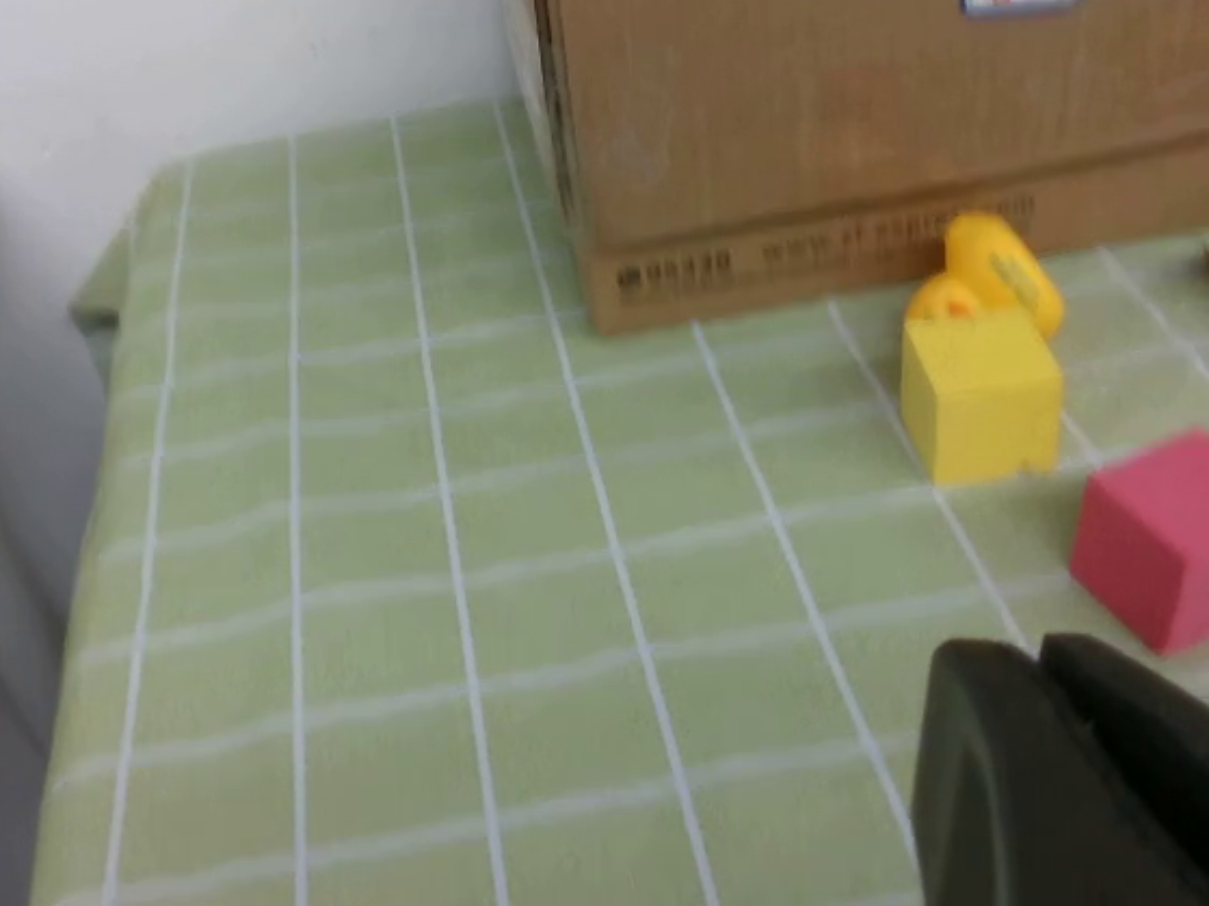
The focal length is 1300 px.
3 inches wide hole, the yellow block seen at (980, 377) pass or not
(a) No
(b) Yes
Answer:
(b) Yes
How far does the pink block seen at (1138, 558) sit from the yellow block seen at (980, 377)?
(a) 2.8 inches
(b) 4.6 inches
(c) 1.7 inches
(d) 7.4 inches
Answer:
(a) 2.8 inches
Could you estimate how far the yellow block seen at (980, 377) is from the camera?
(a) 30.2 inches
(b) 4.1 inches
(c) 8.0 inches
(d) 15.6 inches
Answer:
(d) 15.6 inches
